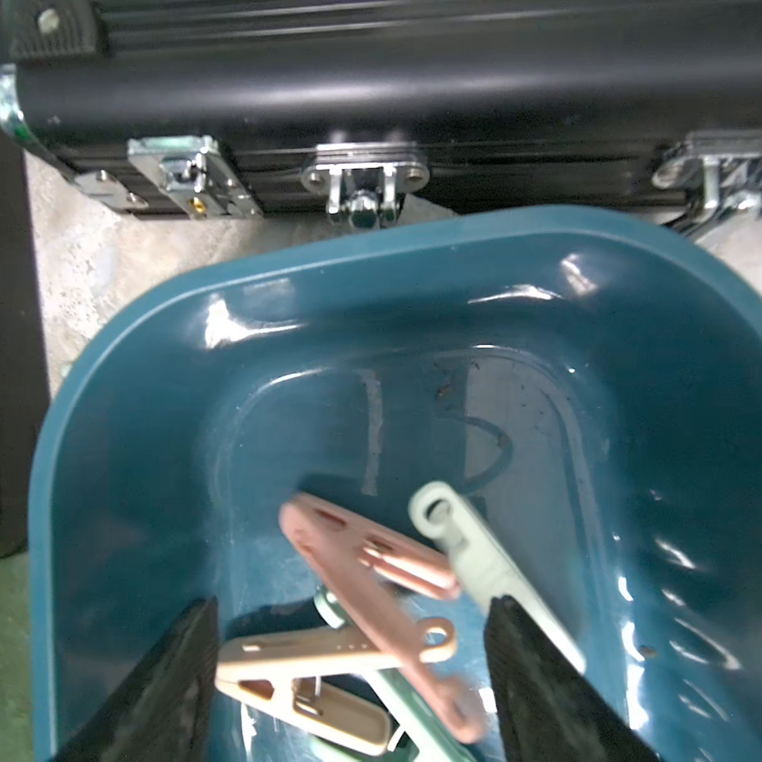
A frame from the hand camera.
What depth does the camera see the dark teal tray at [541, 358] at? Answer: About 14.3 cm.
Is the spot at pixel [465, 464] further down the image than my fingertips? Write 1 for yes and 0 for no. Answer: 0.
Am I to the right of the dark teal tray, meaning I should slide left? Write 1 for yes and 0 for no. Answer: 0
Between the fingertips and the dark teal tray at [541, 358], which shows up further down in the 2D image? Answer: The fingertips.
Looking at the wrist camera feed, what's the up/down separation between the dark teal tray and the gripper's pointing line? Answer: Up 2.9 cm.
